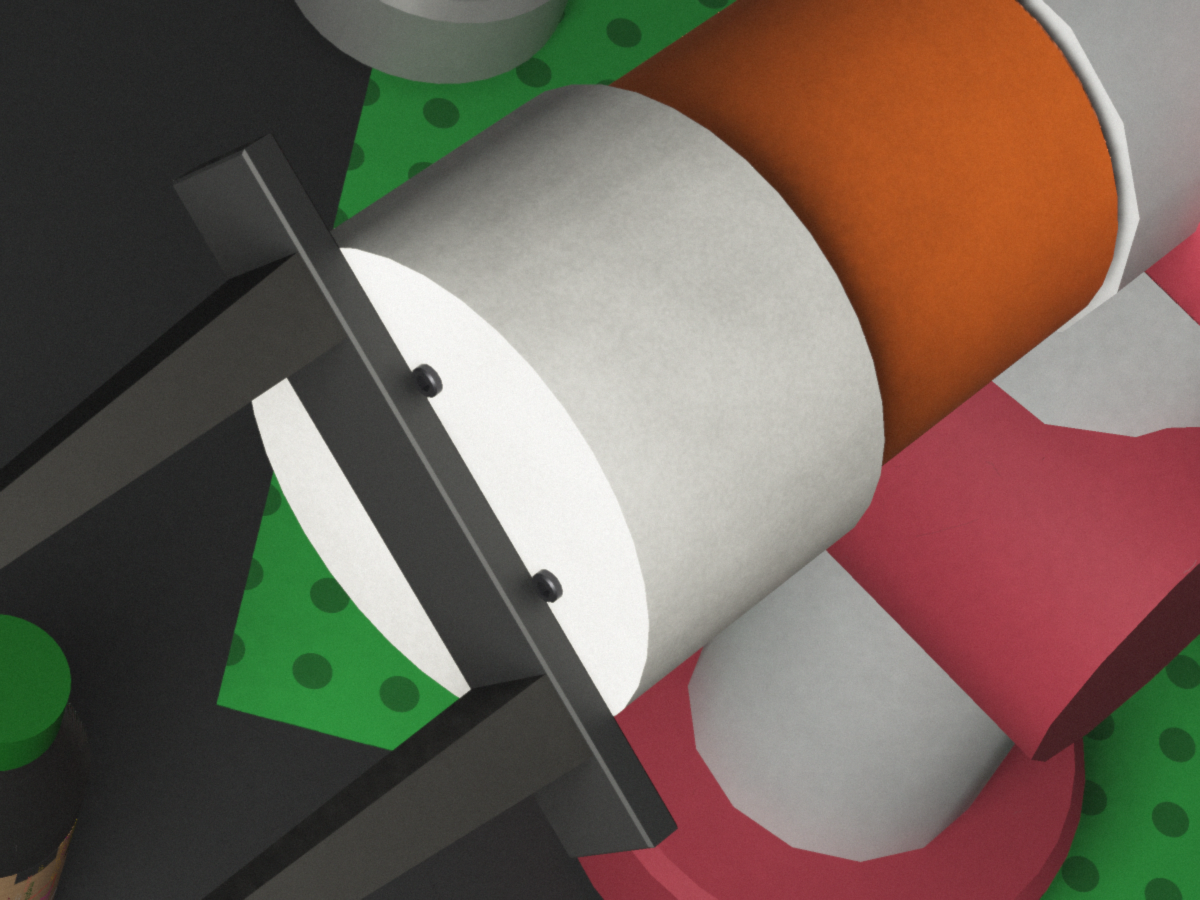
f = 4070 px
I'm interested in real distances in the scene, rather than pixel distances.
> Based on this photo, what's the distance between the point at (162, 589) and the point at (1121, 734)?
~9.7 inches
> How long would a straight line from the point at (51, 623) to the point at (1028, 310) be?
~16.4 inches
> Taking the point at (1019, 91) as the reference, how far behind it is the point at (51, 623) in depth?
~14.6 inches
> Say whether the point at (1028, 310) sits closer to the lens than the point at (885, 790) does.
yes
